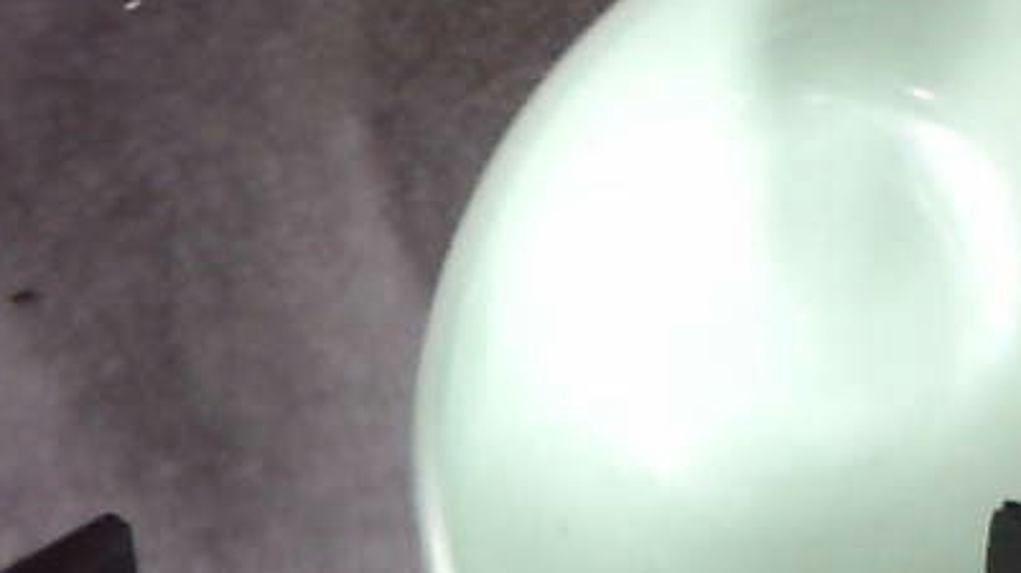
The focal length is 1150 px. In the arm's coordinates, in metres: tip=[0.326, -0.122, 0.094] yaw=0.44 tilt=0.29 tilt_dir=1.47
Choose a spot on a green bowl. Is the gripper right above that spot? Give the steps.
Green bowl: at (940, 199)
Where the gripper would land: (523, 424)
Gap right in the picture ≈ 0.074 m
Gap up in the picture ≈ 0.032 m
Picture right, in the arm's axes = (cos(yaw), sin(yaw)) = (cos(0.44), sin(0.44)) = (0.905, 0.426)
Picture up, in the arm's axes = (-sin(yaw), cos(yaw)) = (-0.426, 0.905)
Move = gap right × picture right + gap up × picture up = 0.074 × (0.905, 0.426) + 0.032 × (-0.426, 0.905) = (0.053, 0.060) m
Goal = tip + move = (0.326, -0.122) + (0.053, 0.060) = (0.379, -0.062) m
Distance to move = √(0.053² + 0.060²) = 0.080 m
Lined up (within 0.02 m)? 0.080 ≥ 0.02, so no
